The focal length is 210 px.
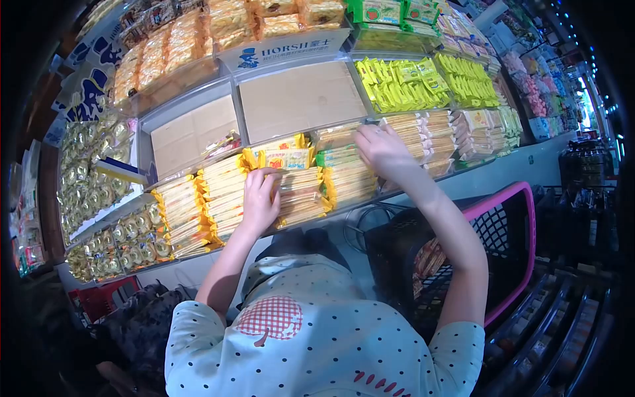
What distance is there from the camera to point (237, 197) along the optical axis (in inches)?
16.98

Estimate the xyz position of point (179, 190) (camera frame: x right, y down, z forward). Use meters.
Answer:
(-0.355, -0.040, 0.414)

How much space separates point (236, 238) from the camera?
1.165 ft

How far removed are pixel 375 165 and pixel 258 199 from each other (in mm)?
207

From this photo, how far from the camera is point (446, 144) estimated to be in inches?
20.22

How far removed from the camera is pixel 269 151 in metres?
0.41

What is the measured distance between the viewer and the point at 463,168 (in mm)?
568

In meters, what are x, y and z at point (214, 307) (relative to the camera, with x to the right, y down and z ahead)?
(-0.205, 0.191, 0.315)

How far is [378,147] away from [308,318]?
26.3cm

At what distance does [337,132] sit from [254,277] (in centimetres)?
37.5

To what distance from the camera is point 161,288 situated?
1211 millimetres

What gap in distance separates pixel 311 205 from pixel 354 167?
147 millimetres

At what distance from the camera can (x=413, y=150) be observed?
485mm

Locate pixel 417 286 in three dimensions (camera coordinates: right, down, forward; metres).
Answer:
(0.335, 0.283, 0.629)

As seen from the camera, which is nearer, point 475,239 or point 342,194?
point 475,239

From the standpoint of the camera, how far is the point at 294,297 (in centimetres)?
23.2

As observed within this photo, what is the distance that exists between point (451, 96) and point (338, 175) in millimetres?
453

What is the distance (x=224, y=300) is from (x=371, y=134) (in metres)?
0.40

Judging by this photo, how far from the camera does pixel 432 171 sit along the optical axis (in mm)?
566
